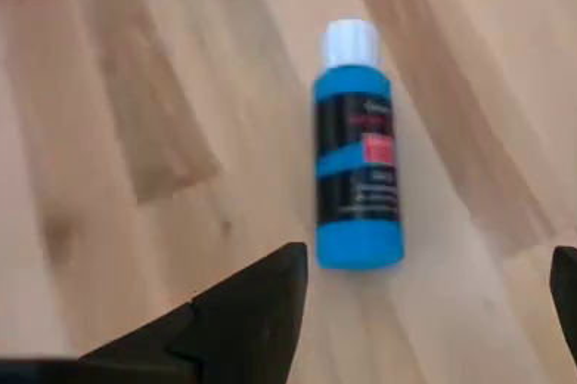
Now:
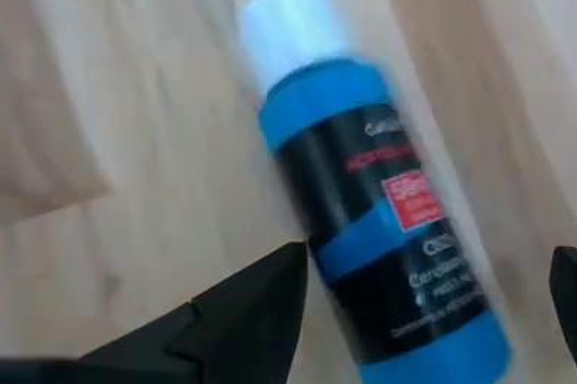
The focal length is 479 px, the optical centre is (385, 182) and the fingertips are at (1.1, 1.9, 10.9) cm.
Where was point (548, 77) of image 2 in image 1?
[487, 73]
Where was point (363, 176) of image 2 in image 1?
[352, 127]
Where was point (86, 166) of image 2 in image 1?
[208, 159]
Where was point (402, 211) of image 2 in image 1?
[367, 151]
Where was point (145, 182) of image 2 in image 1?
[242, 166]
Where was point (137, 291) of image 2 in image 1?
[241, 230]
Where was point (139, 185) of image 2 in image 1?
[239, 168]
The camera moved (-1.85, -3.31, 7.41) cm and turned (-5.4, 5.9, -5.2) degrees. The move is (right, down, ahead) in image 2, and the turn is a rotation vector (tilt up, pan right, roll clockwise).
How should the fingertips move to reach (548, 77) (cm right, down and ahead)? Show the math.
Match in image 1: (487, 73)
Lens distortion: small
With the camera's turn undone = (487, 73) rotated by (5.4, -5.9, 5.2) degrees = (450, 34)
Parallax in x = 450 - 548 = -98 px
Pixels from centre = 450 - 385 = 65 px
Depth = (focal length * move right - pixels from centre * move ahead) / parallax = (479 * (-1.85) - 65 * 7.41) / (-98) = (-886.15 - 481.65) / (-98) = -1367.8 / (-98) = 14.0 cm
Right of the camera = (x - centre x) * depth / focal length = (548 - 385) * 14.0 / 479 = 4.8 cm
Down from the camera = (y - centre y) * depth / focal length = (77 - 182) * 14.0 / 479 = -3.1 cm
From the fingertips = (right, down, depth) - fingertips = (4.8, -3.1, 14.0) - (1.1, 1.9, 10.9) = (3.7, -5.0, 3.1) cm
Between the fingers? no
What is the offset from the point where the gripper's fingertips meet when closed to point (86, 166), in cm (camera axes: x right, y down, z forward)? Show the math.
Match in image 1: (208, 159)
Lens distortion: small
With the camera's turn undone = (208, 159) rotated by (5.4, -5.9, 5.2) degrees = (152, 92)
Parallax in y = 92 - 166 = -74 px
Pixels from centre = 92 - 182 = -90 px
Depth = (focal length * move down - pixels from centre * move ahead) / parallax = (479 * (-3.31) - (-90) * 7.41) / (-74) = (-1585.49 - (-666.9)) / (-74) = -918.59 / (-74) = 12.4 cm
Right of the camera = (x - centre x) * depth / focal length = (86 - 385) * 12.4 / 479 = -7.7 cm
Down from the camera = (y - centre y) * depth / focal length = (166 - 182) * 12.4 / 479 = -0.4 cm
From the fingertips = (right, down, depth) - fingertips = (-7.7, -0.4, 12.4) - (1.1, 1.9, 10.9) = (-8.8, -2.3, 1.5) cm
Between the fingers? no
